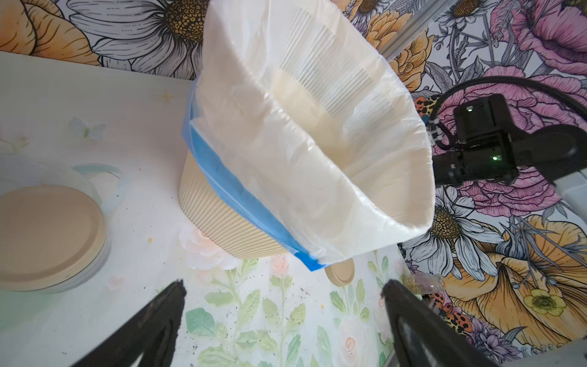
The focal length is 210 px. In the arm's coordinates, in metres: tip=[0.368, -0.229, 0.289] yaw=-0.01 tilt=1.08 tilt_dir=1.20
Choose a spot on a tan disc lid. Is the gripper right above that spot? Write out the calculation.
Tan disc lid: pixel (52, 219)
Spot straight below the gripper: (180, 298)
Error right in the picture ≈ -0.136 m
Error up in the picture ≈ 0.056 m
Picture right, in the arm's axes = (cos(yaw), sin(yaw)) = (cos(-0.01), sin(-0.01)) = (1.000, -0.010)
Picture up, in the arm's axes = (-sin(yaw), cos(yaw)) = (0.010, 1.000)
Move = error right × picture right + error up × picture up = -0.136 × (1.000, -0.010) + 0.056 × (0.010, 1.000) = (-0.135, 0.057) m
New position = tip + move = (0.368, -0.229) + (-0.135, 0.057) = (0.233, -0.172) m
Length of the move = √((-0.135)² + 0.057²) = 0.147 m
Lined up (within 0.02 m)? 0.147 ≥ 0.02, so no
